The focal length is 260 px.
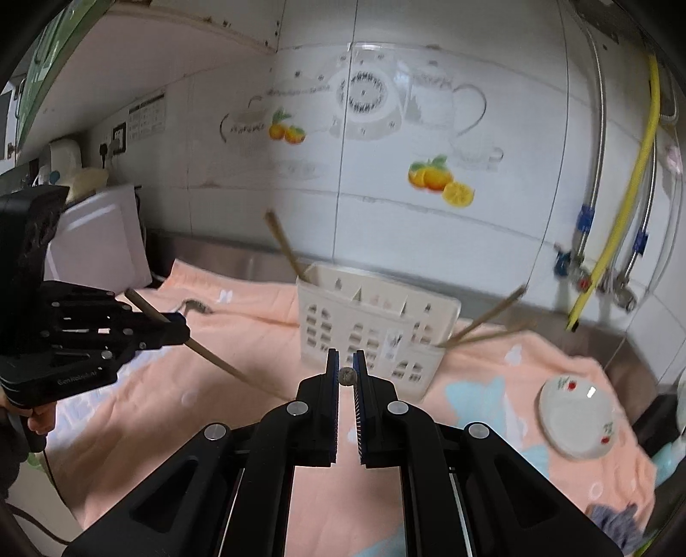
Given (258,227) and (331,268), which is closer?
(331,268)

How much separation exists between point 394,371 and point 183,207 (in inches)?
20.59

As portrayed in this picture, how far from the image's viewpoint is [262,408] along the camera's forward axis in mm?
306

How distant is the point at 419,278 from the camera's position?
1.343 ft

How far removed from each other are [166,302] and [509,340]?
2.013ft

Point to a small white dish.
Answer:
[577, 418]

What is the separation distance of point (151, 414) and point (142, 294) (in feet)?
0.808

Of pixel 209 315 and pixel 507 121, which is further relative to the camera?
pixel 209 315

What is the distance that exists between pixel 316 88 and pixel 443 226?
11.13 inches

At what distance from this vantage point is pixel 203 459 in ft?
0.168

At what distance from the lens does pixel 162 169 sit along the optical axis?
0.442 m

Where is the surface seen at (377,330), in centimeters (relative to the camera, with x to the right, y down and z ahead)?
(3.9, 4.3, 28.9)

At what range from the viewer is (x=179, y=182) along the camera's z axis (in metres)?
0.448

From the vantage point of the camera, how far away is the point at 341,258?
434 millimetres

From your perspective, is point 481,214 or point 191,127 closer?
point 481,214

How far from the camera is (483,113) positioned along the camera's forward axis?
260 mm

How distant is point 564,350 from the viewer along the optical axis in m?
0.349

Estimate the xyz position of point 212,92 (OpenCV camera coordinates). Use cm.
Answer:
(-23.6, -36.2, 33.5)
